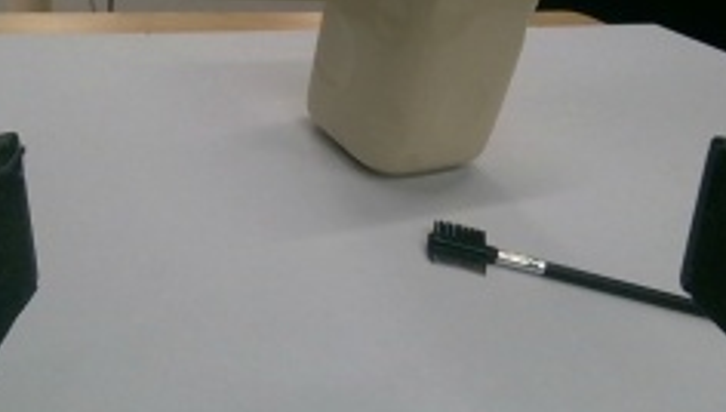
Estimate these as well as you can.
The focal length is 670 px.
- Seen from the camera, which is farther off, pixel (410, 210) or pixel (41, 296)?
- The farther one is pixel (410, 210).
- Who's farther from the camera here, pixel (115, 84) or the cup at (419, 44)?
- Pixel (115, 84) lies farther out.
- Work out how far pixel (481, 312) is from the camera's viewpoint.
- Somewhere near 10.6 in.
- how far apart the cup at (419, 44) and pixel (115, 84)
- That's roughly 7.0 in.
